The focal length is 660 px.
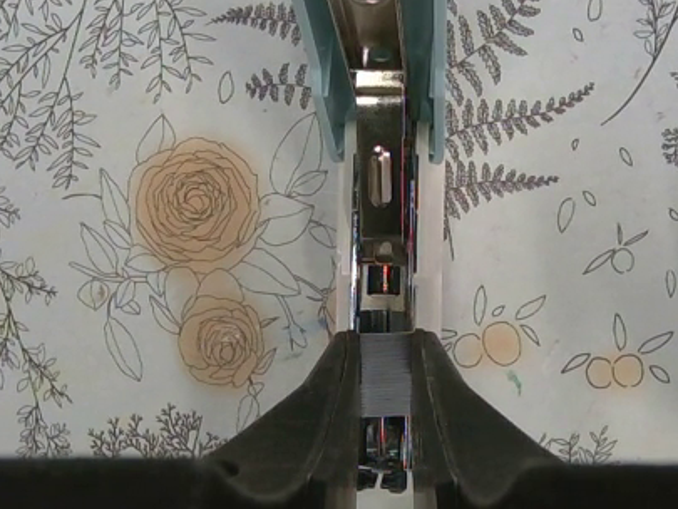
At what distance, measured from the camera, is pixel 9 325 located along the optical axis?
0.208 m

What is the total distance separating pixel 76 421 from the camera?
0.673 ft

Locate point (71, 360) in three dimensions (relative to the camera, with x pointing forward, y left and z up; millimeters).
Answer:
(205, 81, -32)

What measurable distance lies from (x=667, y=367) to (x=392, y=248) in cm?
8.9

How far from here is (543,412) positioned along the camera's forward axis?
0.184 metres

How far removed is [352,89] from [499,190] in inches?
2.40

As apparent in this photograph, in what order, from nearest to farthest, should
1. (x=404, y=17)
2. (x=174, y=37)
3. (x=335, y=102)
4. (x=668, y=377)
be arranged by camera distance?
1. (x=404, y=17)
2. (x=335, y=102)
3. (x=668, y=377)
4. (x=174, y=37)

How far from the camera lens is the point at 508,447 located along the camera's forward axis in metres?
0.080

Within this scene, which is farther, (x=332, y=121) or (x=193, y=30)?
(x=193, y=30)

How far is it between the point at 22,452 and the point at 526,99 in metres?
0.185

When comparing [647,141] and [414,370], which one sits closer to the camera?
[414,370]

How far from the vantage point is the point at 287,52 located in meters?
0.194

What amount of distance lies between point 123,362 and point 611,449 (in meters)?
0.146

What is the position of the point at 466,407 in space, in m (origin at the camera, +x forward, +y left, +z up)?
(0.096, -0.019, -0.023)

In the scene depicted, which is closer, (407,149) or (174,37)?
(407,149)

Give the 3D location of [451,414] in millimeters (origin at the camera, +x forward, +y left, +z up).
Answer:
(94, -16, -23)

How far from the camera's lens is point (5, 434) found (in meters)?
0.209

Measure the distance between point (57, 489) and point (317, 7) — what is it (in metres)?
0.103

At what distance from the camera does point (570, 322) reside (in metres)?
0.183

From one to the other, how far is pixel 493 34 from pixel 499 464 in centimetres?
14.3

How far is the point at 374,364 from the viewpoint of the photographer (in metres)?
0.151

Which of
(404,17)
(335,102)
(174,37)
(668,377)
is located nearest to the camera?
(404,17)

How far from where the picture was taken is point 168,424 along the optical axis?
0.659 ft
